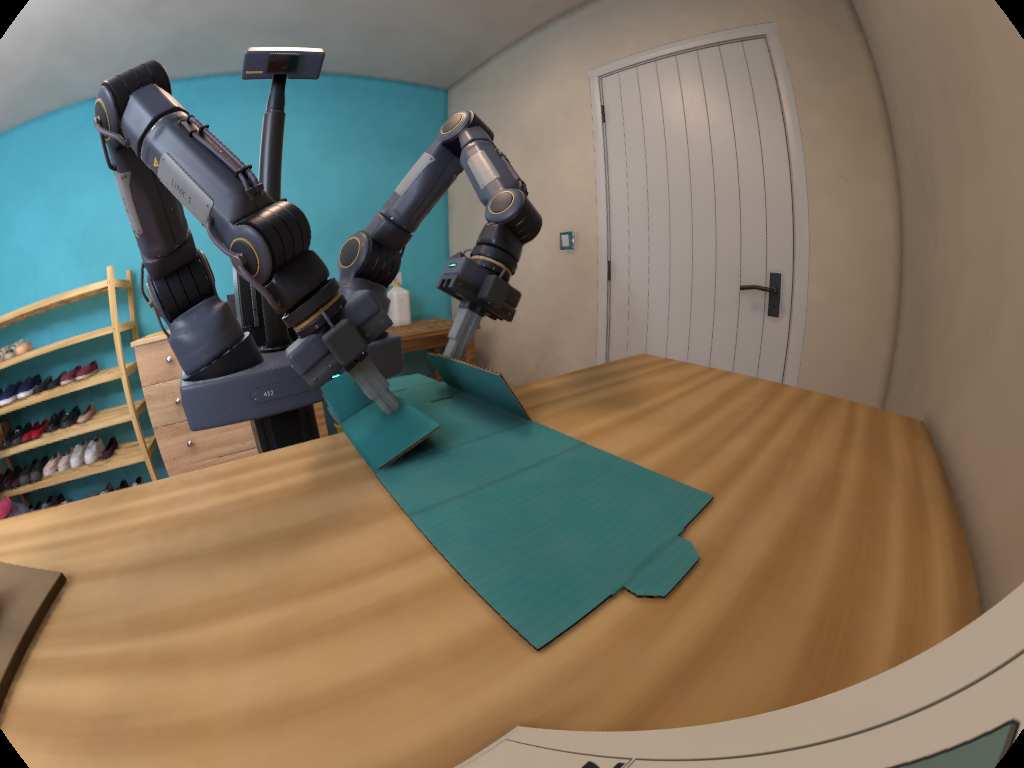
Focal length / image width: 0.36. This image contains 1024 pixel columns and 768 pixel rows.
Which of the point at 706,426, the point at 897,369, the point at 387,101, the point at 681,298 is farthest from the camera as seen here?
the point at 387,101

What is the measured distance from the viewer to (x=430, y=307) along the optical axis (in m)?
2.503

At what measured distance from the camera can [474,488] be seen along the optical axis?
0.300 meters

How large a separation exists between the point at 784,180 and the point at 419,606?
4.639 ft

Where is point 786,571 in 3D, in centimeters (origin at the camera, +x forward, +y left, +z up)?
(17.5, -18.0, -12.3)

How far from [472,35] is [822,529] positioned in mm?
2459

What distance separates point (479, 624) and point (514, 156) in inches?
83.92

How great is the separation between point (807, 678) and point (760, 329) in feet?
4.109

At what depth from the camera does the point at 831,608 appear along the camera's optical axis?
13.4cm

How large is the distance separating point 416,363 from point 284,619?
2.448 meters

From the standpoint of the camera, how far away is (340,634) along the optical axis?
6.08 inches

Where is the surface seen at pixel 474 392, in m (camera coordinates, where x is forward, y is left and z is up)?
(0.511, 0.052, -0.012)

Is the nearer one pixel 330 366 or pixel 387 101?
pixel 330 366

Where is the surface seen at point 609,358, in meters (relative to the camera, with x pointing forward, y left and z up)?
(1.642, -0.441, 0.115)

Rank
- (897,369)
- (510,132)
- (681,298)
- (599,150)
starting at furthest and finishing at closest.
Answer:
1. (510,132)
2. (599,150)
3. (681,298)
4. (897,369)

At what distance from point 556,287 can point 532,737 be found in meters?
1.811

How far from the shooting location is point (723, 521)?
9.34 inches

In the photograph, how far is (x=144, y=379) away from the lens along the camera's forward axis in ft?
3.641

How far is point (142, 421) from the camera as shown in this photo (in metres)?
1.389

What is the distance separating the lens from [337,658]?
139 mm

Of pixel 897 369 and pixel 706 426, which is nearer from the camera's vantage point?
pixel 706 426

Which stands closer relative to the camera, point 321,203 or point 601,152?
point 601,152

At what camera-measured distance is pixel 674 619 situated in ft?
0.530
